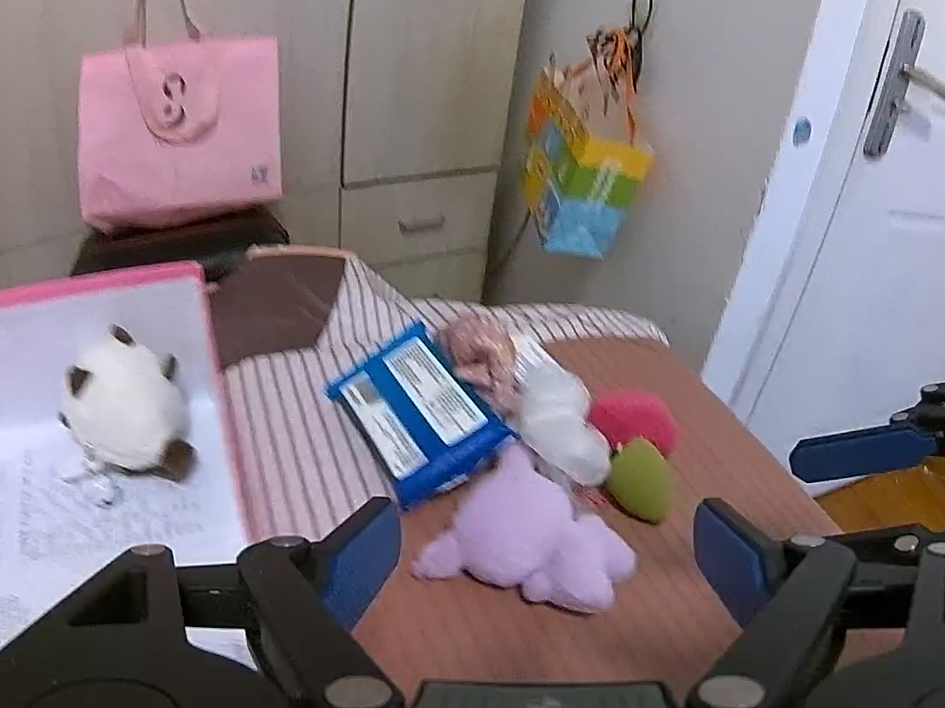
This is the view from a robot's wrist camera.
depth at the white plush toy at (123, 409)	31.0 cm
the blue packet at (422, 421) vs the lilac plush at (516, 528) closest	the lilac plush
the blue packet at (422, 421) real width	7.2 cm
